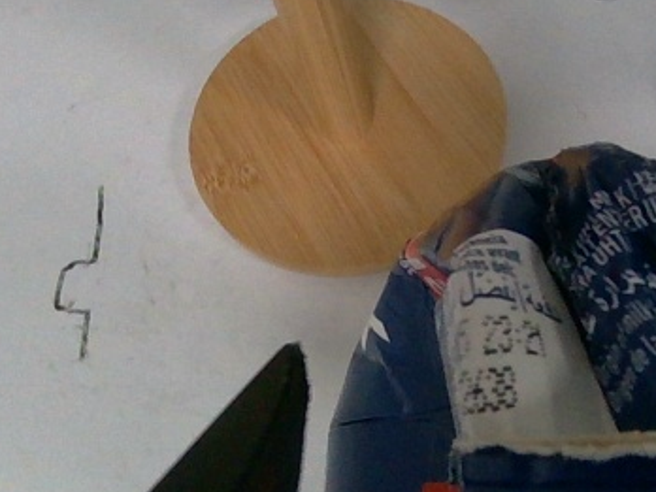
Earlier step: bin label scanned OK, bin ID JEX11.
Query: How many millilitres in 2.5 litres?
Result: 2500 ml
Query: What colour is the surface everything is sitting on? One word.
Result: White
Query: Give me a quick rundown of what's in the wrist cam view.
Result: A round wooden base with a post rising from it sits on a white surface. A crumpled dark blue package with printed text fills the lower right, and a dark pointed shape, likely a gripper finger, comes in from the bottom. There's also a thin black line with a notch-like jog on the left.
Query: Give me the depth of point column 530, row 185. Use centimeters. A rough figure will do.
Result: 8 cm
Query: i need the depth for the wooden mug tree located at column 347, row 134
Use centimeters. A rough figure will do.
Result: 28 cm
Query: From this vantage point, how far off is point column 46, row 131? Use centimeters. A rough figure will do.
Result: 34 cm
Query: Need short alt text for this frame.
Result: A round wooden stand base and a blue printed package on a white surface, seen from above.
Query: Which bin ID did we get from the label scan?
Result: The scanned bin ID was JEX11.
